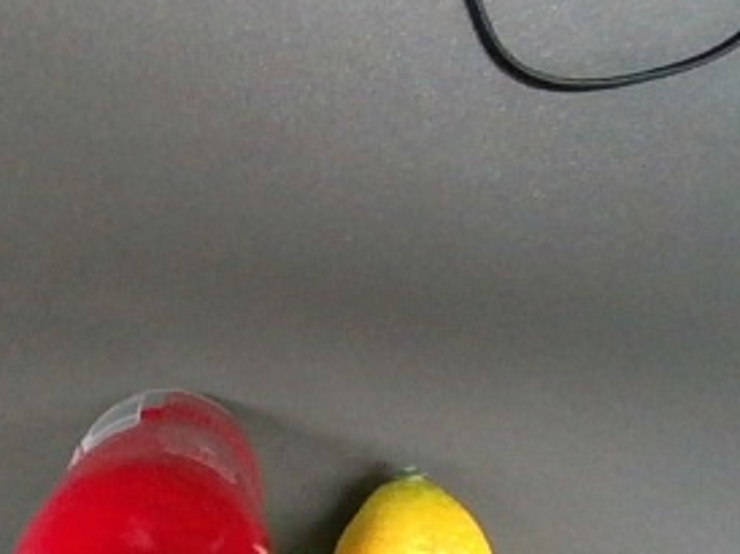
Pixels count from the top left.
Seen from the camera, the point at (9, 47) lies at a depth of 0.283 m.
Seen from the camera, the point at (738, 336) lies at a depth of 0.319 m.
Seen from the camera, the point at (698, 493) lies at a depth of 0.319 m.
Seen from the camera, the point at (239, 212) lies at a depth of 0.295 m.
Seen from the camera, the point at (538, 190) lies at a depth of 0.309 m.
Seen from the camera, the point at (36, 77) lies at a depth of 0.285 m.
